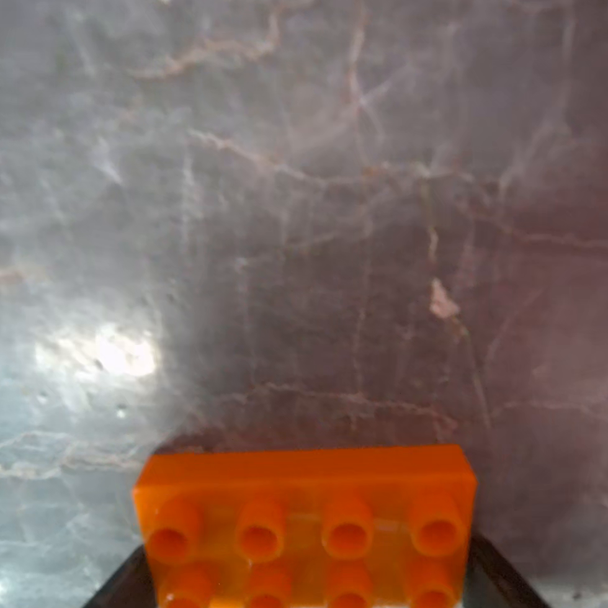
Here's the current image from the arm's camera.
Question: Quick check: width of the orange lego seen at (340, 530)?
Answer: 3.0 centimeters

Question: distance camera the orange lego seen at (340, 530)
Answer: 7.8 centimeters

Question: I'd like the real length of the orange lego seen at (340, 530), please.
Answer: 6.0 centimeters

